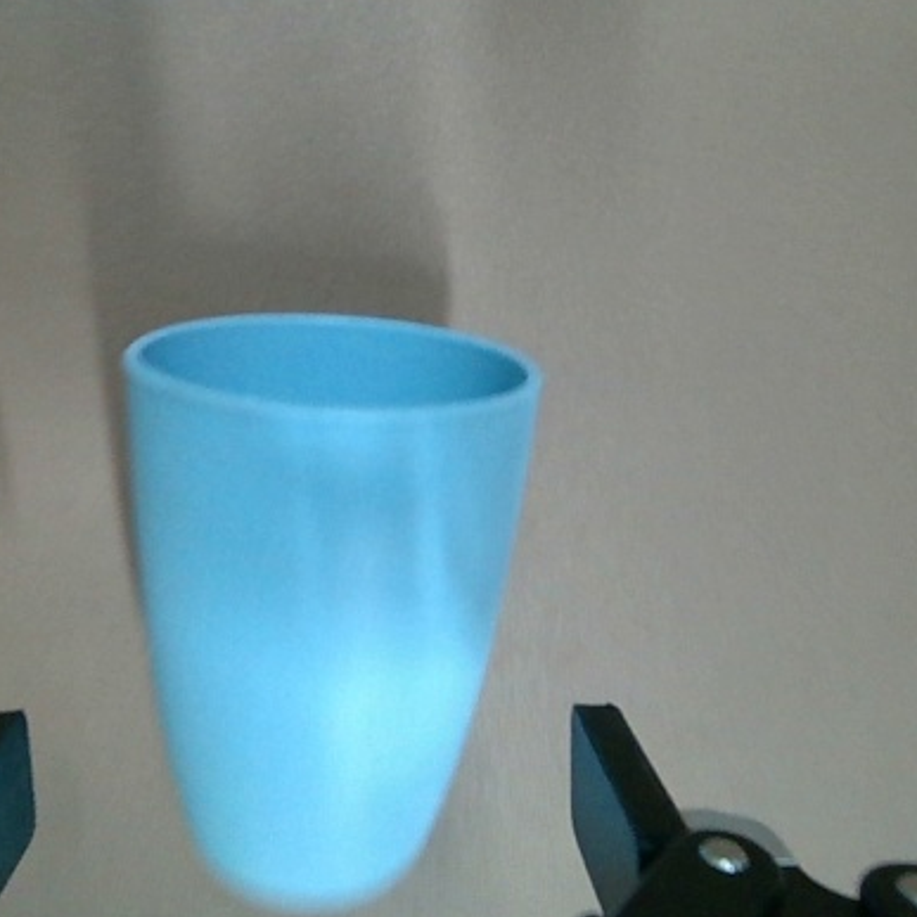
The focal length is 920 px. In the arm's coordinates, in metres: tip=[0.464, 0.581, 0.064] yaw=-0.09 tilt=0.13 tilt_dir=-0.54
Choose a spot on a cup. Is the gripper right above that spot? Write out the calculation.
Cup: at (323, 576)
Spot straight below the gripper: (298, 680)
Gap right in the picture ≈ 0.005 m
Gap up in the picture ≈ 0.023 m
Picture right, in the arm's axes = (cos(yaw), sin(yaw)) = (cos(-0.09), sin(-0.09)) = (0.996, -0.090)
Picture up, in the arm's axes = (-sin(yaw), cos(yaw)) = (0.090, 0.996)
Move = gap right * picture right + gap up * picture up = 0.005 * (0.996, -0.090) + 0.023 * (0.090, 0.996) = (0.007, 0.022) m
New position = tip + move = (0.464, 0.581) + (0.007, 0.022) = (0.471, 0.603) m
Distance to move = sqrt(0.007^2 + 0.022^2) = 0.023 m
Lined up (within 0.02 m)? 0.023 >= 0.02, so no
